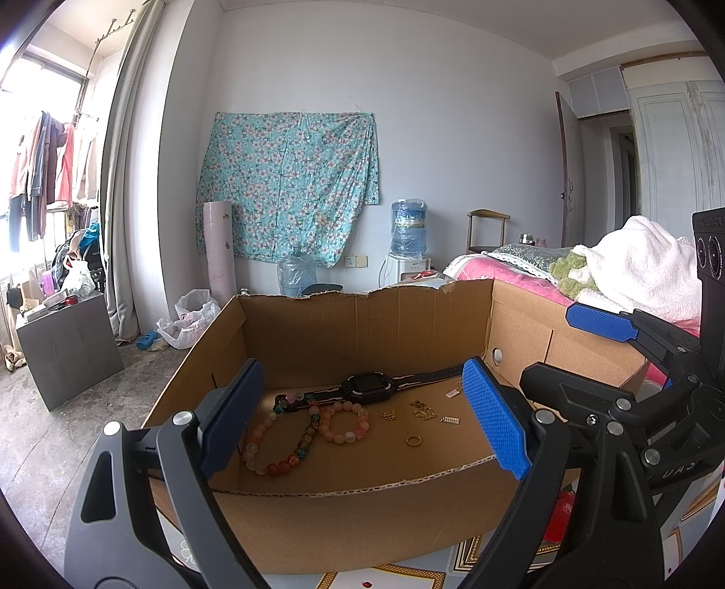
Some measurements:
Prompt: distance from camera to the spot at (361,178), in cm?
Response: Approx. 223.7 centimeters.

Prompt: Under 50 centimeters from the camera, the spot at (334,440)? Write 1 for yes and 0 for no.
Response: 1

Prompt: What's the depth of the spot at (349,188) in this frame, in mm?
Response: Approx. 2230 millimeters.

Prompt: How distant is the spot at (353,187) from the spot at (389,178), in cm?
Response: Approx. 36.0 centimeters.

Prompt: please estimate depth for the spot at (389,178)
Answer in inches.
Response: Approx. 91.2 inches.

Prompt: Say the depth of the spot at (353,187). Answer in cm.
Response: Approx. 223.5 centimeters.

